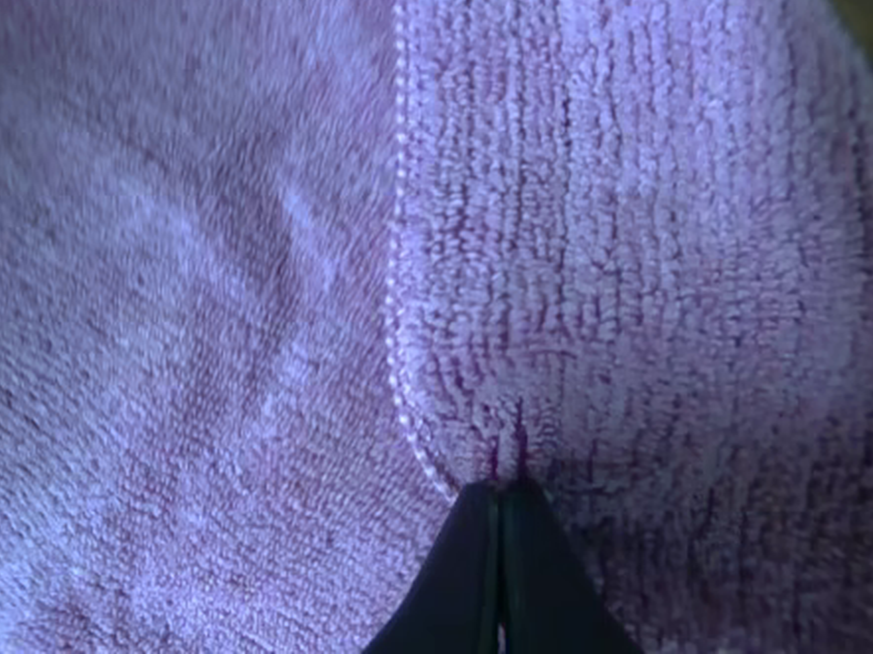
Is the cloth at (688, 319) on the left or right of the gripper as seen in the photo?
right
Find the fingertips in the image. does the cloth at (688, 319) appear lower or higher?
higher
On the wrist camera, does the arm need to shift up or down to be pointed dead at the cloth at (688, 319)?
up
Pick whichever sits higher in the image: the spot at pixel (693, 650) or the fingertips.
the fingertips
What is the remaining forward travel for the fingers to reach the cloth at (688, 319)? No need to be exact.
15 millimetres
